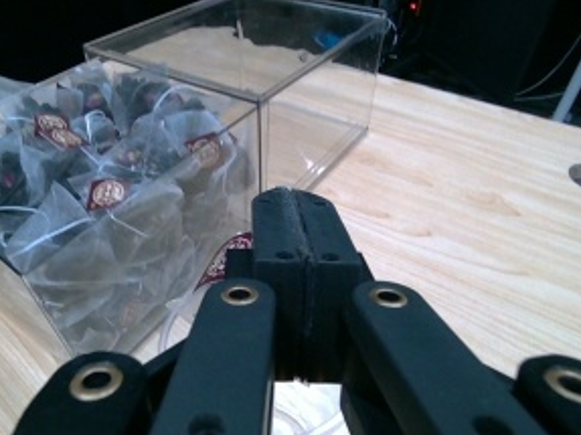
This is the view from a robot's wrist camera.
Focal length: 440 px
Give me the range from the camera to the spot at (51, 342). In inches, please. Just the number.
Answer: 9.6
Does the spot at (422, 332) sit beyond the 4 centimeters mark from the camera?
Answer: yes
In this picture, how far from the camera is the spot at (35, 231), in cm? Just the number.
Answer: 18.8
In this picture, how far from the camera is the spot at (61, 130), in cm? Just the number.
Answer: 22.8
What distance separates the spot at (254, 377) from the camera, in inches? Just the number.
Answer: 2.2
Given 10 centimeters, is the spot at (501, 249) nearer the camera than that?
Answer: no
